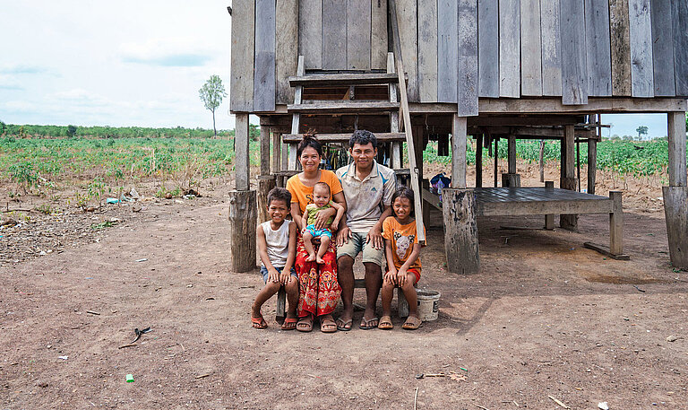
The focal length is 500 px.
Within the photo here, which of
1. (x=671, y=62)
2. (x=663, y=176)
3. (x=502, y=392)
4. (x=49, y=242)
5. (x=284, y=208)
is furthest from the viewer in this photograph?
(x=663, y=176)

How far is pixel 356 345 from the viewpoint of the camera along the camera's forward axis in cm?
368

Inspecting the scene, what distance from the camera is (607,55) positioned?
6227 millimetres

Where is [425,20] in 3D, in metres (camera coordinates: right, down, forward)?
(0.99, -2.24, 6.05)

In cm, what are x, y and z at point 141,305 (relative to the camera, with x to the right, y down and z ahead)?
(-197, 98, 488)

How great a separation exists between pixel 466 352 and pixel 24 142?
46389 millimetres

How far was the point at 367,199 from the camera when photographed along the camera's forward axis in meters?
4.48

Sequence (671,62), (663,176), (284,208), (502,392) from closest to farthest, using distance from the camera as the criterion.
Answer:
(502,392) → (284,208) → (671,62) → (663,176)

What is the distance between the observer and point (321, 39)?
20.4 ft

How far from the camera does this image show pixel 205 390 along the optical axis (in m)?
2.95

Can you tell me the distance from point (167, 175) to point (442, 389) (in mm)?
16756

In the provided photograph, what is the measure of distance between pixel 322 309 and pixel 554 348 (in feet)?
5.89

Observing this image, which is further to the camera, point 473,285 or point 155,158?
point 155,158

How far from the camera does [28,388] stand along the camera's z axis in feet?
9.85

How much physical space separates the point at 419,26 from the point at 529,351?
4.09 m

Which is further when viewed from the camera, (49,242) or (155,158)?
(155,158)

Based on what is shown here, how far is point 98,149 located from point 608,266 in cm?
3409

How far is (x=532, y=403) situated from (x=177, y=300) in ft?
11.8

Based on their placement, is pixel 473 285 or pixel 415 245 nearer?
pixel 415 245

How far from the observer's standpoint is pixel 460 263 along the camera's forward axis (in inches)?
241

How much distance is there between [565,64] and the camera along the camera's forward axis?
621cm

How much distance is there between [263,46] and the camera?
6.10 meters

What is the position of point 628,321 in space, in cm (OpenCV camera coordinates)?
(243, 100, 427)
